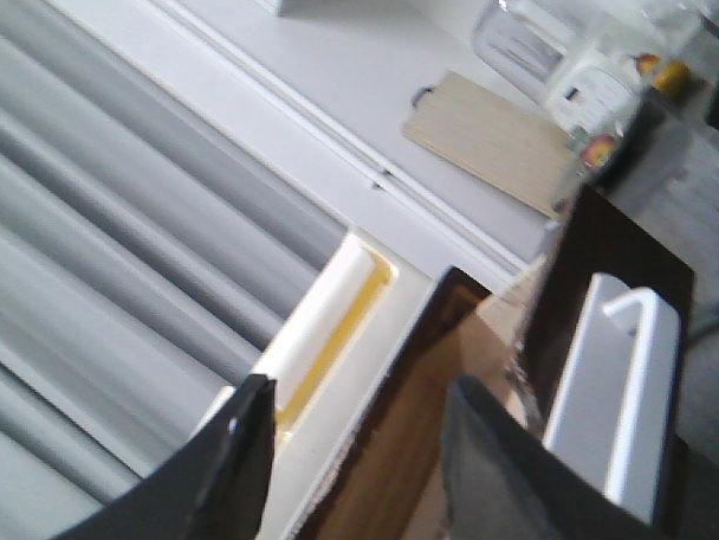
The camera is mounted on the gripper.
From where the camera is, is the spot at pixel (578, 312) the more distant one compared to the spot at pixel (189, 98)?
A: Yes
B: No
B
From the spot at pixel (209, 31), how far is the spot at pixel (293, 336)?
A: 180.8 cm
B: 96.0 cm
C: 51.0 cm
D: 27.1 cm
B
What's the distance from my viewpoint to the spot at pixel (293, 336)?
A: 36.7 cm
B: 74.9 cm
A
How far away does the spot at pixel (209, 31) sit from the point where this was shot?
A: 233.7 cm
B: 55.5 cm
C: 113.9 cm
C
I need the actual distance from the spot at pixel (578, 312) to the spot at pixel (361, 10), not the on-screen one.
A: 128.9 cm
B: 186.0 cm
A
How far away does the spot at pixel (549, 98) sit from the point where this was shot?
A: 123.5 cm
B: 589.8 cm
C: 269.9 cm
A
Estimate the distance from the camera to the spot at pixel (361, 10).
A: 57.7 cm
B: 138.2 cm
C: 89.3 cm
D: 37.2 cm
B
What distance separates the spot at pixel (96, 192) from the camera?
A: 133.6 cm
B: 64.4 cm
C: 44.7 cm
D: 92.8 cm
D
